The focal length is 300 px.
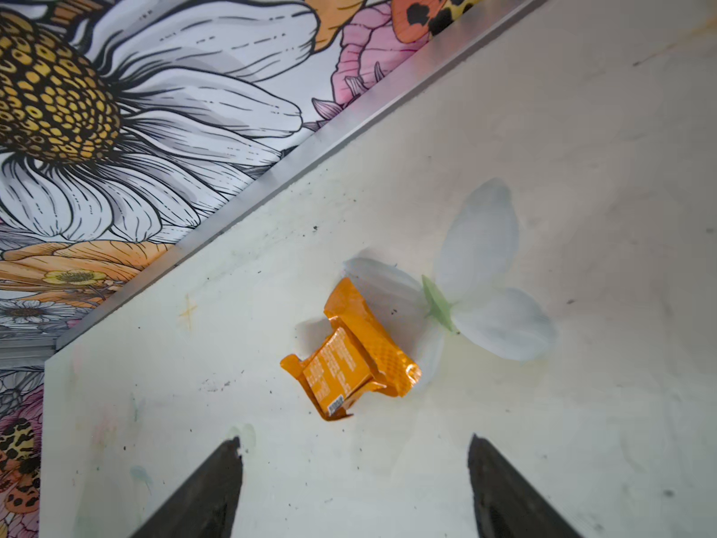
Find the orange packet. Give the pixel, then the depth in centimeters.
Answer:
[351, 361], 16.5 centimeters

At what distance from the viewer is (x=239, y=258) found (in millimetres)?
261

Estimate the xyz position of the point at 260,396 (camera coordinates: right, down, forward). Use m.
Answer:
(-0.076, 0.093, 0.227)

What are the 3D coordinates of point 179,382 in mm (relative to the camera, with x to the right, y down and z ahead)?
(-178, 106, 292)

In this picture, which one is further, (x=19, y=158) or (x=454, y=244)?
(x=19, y=158)

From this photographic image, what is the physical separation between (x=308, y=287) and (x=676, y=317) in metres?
0.18

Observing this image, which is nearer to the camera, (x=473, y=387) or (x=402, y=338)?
(x=473, y=387)

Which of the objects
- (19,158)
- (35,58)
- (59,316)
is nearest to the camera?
(35,58)

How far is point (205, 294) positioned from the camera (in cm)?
28.3

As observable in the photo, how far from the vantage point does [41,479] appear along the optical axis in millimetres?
532

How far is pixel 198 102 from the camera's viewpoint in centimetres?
20.4

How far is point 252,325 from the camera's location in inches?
9.50

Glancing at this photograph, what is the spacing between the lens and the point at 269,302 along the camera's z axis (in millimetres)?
234

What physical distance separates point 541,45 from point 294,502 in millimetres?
285

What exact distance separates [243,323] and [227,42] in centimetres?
17.9

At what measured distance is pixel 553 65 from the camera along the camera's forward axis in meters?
0.15

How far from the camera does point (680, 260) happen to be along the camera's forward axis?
0.12 metres

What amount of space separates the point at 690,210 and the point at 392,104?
151 millimetres
